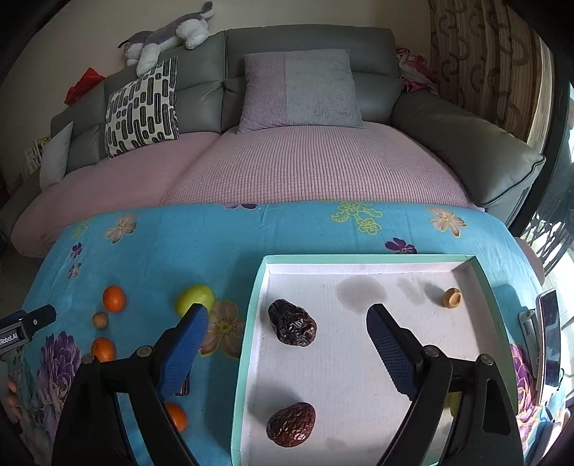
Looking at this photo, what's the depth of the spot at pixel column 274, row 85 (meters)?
That's 0.573 meters.

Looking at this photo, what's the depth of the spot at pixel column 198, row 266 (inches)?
Its depth is about 11.1 inches.

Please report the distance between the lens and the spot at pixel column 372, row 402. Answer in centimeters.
It's 15.5 centimeters away.

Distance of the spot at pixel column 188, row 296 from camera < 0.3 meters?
Yes.

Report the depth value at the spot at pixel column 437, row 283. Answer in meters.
That's 0.234 meters.

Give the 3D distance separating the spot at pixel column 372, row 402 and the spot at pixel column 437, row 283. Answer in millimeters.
That's roughly 171 millimeters.

